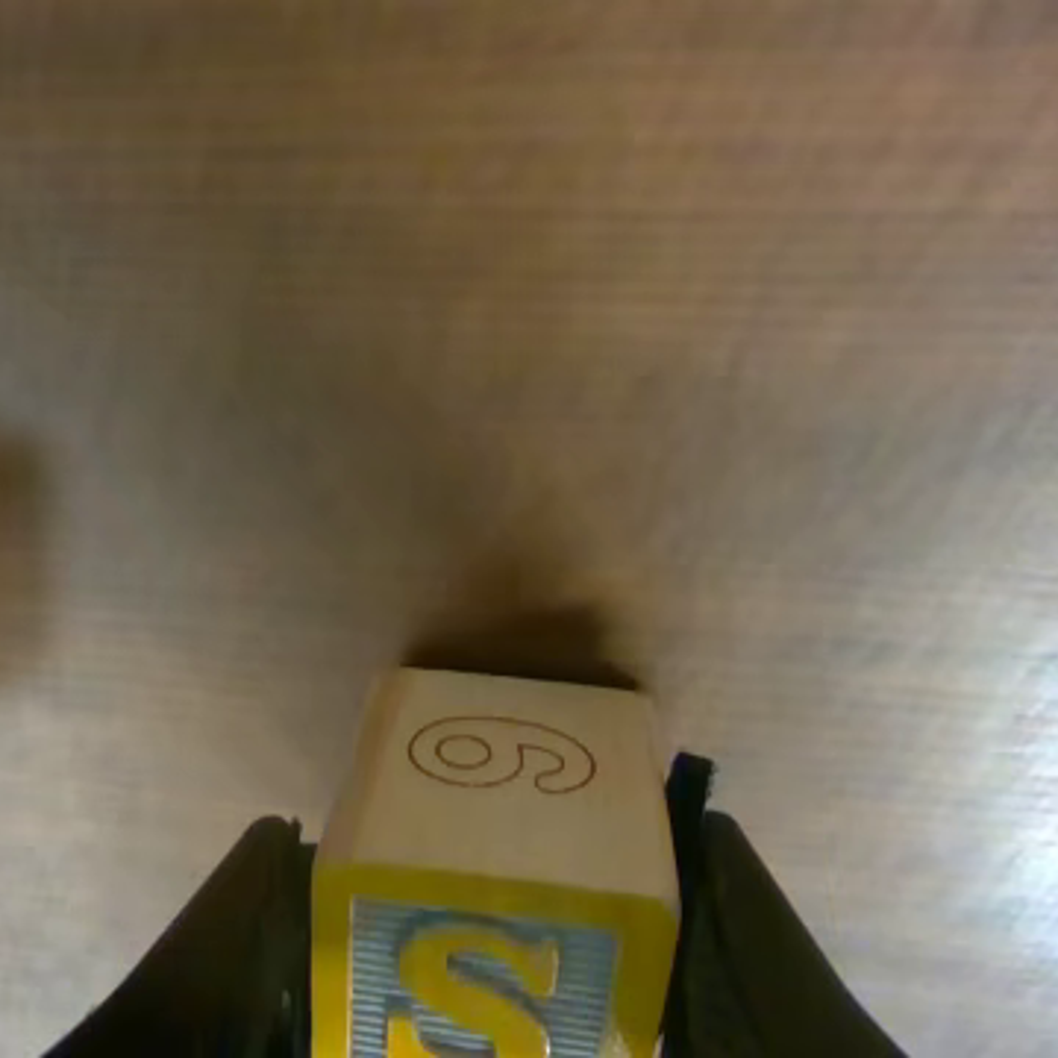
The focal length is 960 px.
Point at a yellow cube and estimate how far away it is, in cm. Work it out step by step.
Position in the image: (495, 912)
Endpoints: (315, 864), (671, 864)
Size in the image = 671 - 315 = 356 px
Real size ≈ 2.9 cm
Depth = focal length × real size / size in the image = 960 × 2.9 / 356 = 7.8 cm
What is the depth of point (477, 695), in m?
0.100
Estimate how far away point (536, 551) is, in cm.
10.1
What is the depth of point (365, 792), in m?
0.084
